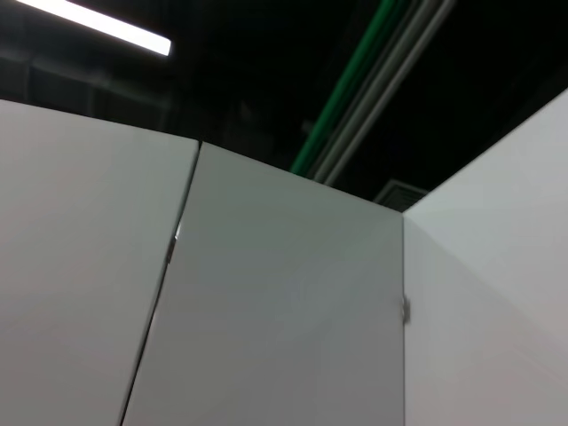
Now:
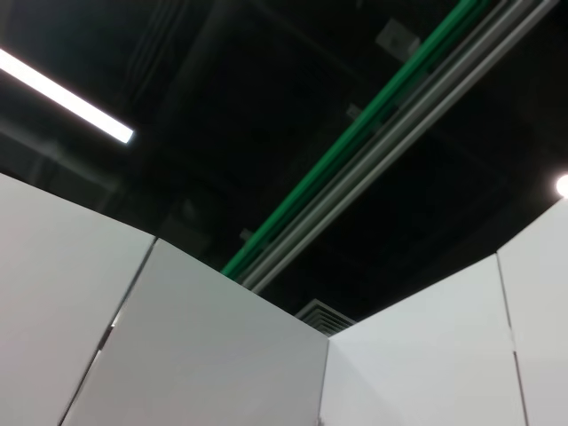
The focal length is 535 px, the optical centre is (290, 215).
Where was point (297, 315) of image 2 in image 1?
[375, 199]
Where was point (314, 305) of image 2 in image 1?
[392, 186]
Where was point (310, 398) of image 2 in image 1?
[391, 277]
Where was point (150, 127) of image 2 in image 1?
[187, 33]
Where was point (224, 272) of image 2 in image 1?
[292, 169]
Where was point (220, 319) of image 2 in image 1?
[283, 214]
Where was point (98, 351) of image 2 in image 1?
[167, 264]
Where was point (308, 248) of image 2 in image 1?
[374, 129]
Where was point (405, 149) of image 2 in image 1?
out of view
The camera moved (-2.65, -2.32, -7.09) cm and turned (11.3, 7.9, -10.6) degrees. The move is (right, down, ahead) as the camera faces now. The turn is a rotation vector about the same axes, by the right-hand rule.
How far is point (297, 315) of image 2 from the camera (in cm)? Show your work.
Same point in image 1: (375, 199)
Lens distortion: small
Without the rotation = (375, 199) rotated by (-11.3, -7.9, 10.6) degrees = (293, 314)
Shift in x = 293 - 297 = -4 px, too small to triangulate
Depth: about 321.9 cm
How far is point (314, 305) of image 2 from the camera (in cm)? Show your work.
Same point in image 1: (392, 186)
Lens distortion: small
Without the rotation = (392, 186) rotated by (-11.3, -7.9, 10.6) degrees = (312, 304)
Shift in x = 312 - 314 = -2 px, too small to triangulate
Depth: about 310.9 cm
